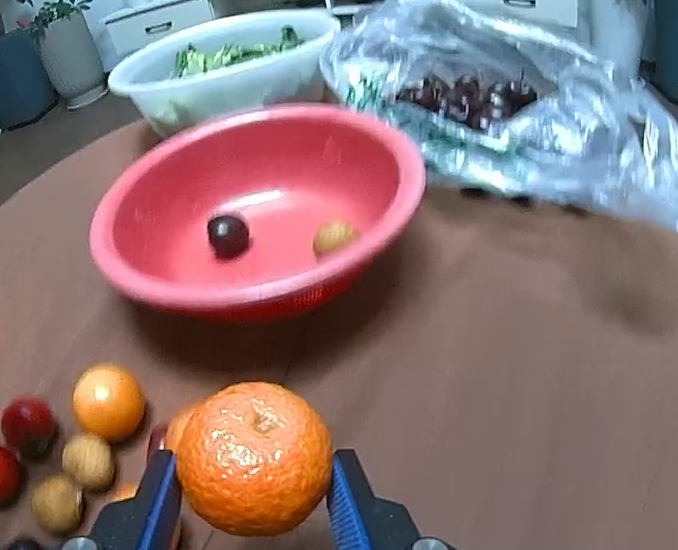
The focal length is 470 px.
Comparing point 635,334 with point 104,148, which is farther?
point 104,148

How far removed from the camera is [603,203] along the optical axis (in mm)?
223

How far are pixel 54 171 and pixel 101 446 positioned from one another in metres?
0.398

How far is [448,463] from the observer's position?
18.9 cm

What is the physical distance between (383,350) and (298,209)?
133 mm

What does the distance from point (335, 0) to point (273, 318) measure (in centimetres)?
198.8

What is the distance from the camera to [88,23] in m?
1.904

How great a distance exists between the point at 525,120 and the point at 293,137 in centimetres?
16.4

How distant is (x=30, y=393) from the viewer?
23.1 centimetres

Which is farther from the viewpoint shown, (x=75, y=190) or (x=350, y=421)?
(x=75, y=190)

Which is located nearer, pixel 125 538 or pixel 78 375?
pixel 125 538

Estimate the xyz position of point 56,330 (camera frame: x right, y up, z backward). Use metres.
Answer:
(-0.186, -0.033, -0.269)

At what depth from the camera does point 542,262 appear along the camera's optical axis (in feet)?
0.908

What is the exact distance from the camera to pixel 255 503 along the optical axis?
93 millimetres

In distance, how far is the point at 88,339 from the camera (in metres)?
0.260

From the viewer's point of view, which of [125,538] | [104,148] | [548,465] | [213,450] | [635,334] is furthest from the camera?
[104,148]

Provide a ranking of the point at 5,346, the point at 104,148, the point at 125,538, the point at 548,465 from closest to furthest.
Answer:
the point at 125,538 → the point at 548,465 → the point at 5,346 → the point at 104,148

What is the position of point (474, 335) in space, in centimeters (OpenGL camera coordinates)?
(7.2, -3.0, -23.9)

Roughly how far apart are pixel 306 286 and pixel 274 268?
0.096 m

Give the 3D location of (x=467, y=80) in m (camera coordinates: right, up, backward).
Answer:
(0.120, 0.177, -0.388)

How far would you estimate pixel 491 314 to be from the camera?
24.9 cm

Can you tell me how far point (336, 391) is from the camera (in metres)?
0.221

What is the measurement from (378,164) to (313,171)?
0.061m
